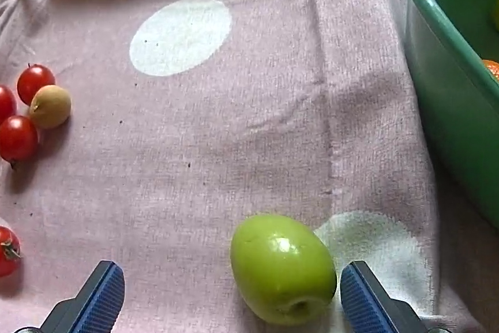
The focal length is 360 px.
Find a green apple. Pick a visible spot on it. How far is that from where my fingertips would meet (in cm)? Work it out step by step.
Where the fingertips would meet: at (236, 270), depth ~ 12.9 cm
Green apple: at (281, 264), depth ~ 10.7 cm
Forward = object depth - fingertip depth = 10.7 - 12.9 = -2.2 cm
Right of the fingertips ~ 1.4 cm
Down from the fingertips ~ -0.8 cm
Straight-line distance = sqrt(forward**2 + right**2 + down**2) = sqrt((-2.2)**2 + 1.4**2 + (-0.8)**2) = 2.7 cm
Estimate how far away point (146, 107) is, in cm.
18.9
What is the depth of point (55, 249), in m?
0.163
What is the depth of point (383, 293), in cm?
9.1
